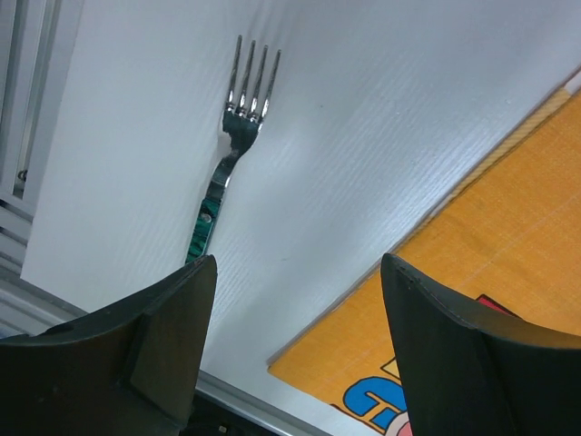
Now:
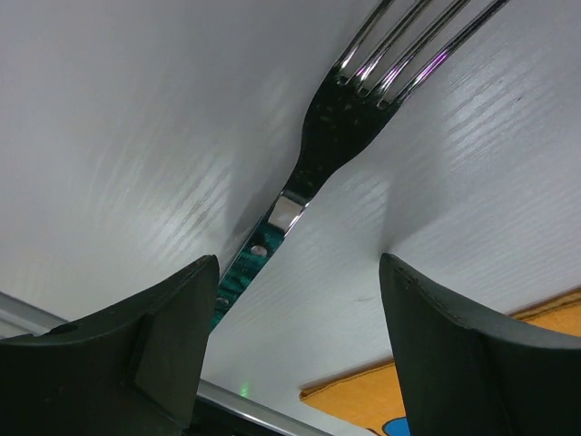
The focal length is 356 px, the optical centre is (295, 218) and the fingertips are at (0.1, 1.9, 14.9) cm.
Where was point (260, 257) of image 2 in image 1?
[208, 223]
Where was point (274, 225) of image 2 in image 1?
[213, 197]
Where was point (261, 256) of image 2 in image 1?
[209, 222]
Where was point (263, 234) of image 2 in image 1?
[207, 205]
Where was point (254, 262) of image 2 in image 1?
[205, 228]
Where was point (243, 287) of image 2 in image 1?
[202, 250]
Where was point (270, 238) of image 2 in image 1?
[211, 206]
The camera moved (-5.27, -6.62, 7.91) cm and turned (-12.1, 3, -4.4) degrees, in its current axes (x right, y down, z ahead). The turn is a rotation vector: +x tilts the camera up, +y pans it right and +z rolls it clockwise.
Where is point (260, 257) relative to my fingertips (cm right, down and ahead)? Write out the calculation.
Match in image 1: (208, 223)
Lens distortion: small
With the camera's turn undone = (208, 223) rotated by (12.1, -3, 4.4) degrees = (189, 139)
Parallax in y = 139 - 257 = -118 px
Pixels from centre = 139 - 218 = -79 px
Depth = (focal length * move down - pixels from centre * move ahead) / parallax = (356 * (-6.62) - (-79) * 7.91) / (-118) = (-2356.72 - (-624.89)) / (-118) = -1731.83 / (-118) = 14.7 cm
Right of the camera = (x - centre x) * depth / focal length = (260 - 295) * 14.7 / 356 = -1.4 cm
Down from the camera = (y - centre y) * depth / focal length = (257 - 218) * 14.7 / 356 = 1.6 cm
From the fingertips = (right, down, depth) - fingertips = (-1.4, 1.6, 14.7) - (0.1, 1.9, 14.9) = (-1.5, -0.3, -0.2) cm
Between the fingers? yes
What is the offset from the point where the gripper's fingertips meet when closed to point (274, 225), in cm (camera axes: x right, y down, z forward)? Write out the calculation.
Match in image 1: (213, 197)
Lens distortion: small
With the camera's turn undone = (213, 197) rotated by (12.1, -3, 4.4) degrees = (194, 111)
Parallax in y = 111 - 225 = -114 px
Pixels from centre = 111 - 218 = -107 px
Depth = (focal length * move down - pixels from centre * move ahead) / parallax = (356 * (-6.62) - (-107) * 7.91) / (-114) = (-2356.72 - (-846.37)) / (-114) = -1510.35 / (-114) = 13.2 cm
Right of the camera = (x - centre x) * depth / focal length = (274 - 295) * 13.2 / 356 = -0.8 cm
Down from the camera = (y - centre y) * depth / focal length = (225 - 218) * 13.2 / 356 = 0.3 cm
From the fingertips = (right, down, depth) - fingertips = (-0.8, 0.3, 13.2) - (0.1, 1.9, 14.9) = (-0.9, -1.6, -1.7) cm
Between the fingers? no
